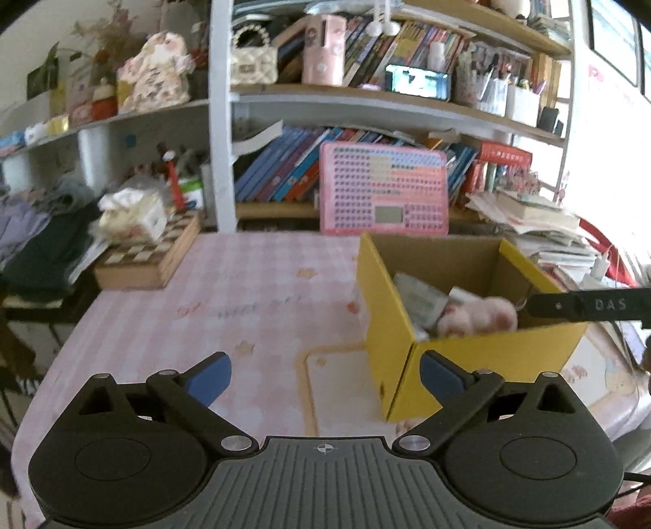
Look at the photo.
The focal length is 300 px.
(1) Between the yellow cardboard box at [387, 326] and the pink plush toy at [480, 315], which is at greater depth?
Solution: My answer is the pink plush toy.
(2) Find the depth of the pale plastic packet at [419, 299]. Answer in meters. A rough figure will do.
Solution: Its depth is about 0.38 metres.
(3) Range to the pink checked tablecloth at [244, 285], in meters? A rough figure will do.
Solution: Estimated at 0.49 metres.
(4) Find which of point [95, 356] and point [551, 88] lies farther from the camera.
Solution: The farther one is point [551, 88].
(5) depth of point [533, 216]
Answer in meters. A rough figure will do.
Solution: Roughly 0.60 metres.
